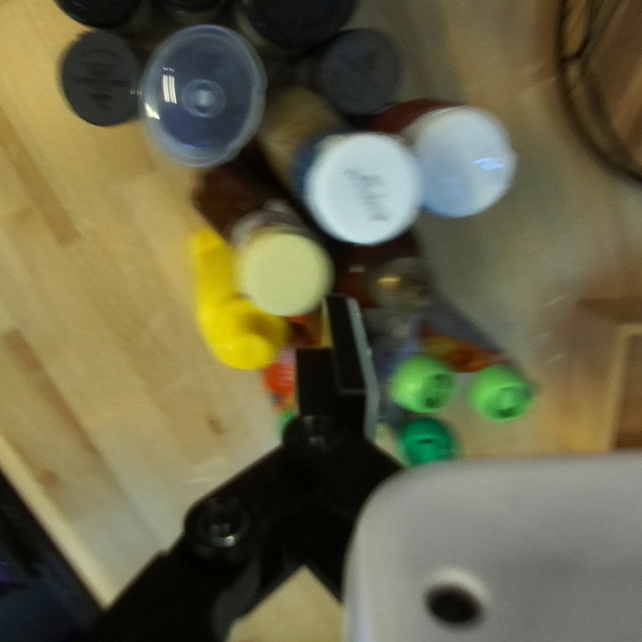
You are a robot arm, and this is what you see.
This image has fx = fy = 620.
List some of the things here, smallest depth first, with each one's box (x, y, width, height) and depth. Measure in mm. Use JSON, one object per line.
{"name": "clear lidded container", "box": [140, 25, 126, 142], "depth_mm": 288}
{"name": "black lidded jar", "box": [60, 30, 81, 97], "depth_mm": 298}
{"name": "yellow bottle", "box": [190, 228, 100, 142], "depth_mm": 310}
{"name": "black lidded jar", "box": [298, 29, 103, 88], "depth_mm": 314}

